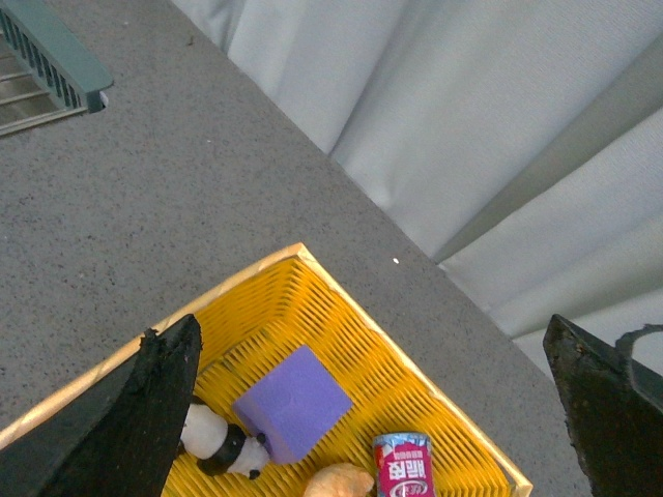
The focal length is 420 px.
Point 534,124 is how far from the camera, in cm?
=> 35.5 cm
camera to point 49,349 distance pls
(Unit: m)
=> 0.309 m
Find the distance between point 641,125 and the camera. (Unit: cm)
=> 29.5 cm
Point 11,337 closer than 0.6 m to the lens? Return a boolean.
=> True
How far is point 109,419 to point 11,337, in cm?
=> 31.4 cm
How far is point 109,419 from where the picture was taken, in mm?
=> 66 mm
